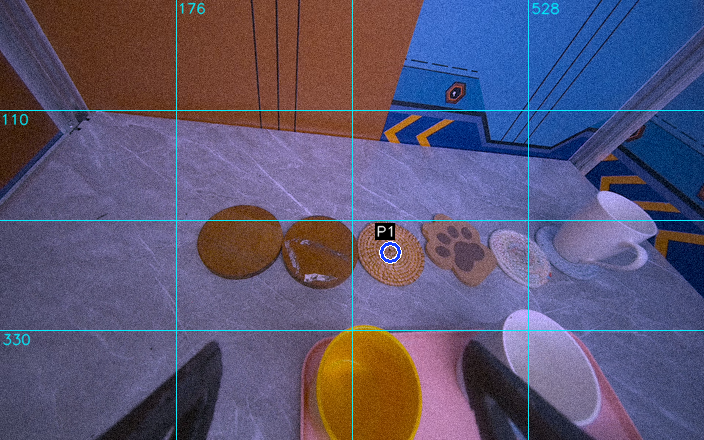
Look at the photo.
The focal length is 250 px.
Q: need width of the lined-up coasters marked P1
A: 10.7 cm.
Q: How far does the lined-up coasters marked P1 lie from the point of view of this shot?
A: 37.8 cm.
